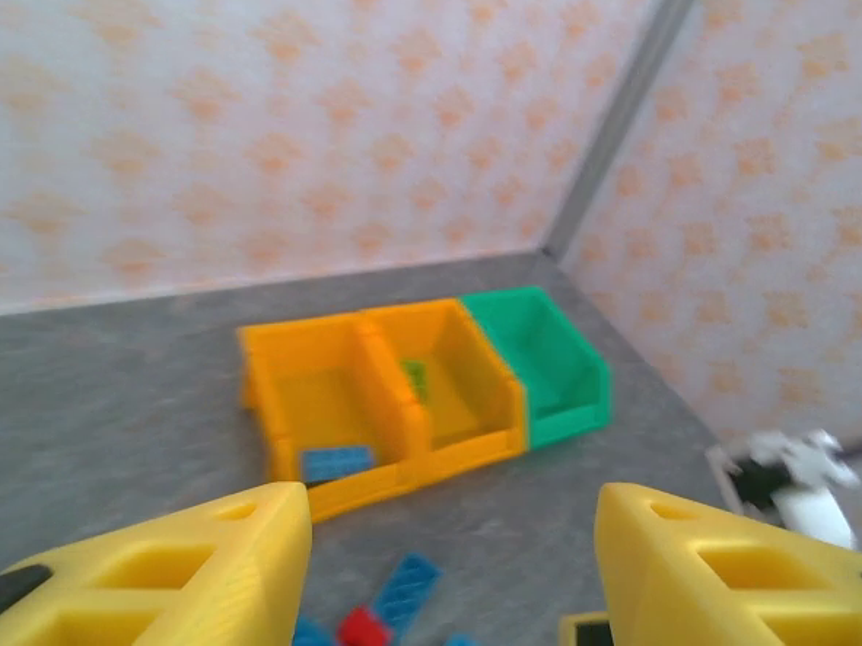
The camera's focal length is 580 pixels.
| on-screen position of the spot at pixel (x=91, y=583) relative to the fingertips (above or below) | below |
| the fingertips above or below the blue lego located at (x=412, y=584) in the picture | above |
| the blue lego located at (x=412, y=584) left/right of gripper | left |
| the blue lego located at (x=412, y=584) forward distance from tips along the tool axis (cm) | 24 |
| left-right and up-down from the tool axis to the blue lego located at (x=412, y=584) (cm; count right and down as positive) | [-3, 33] |
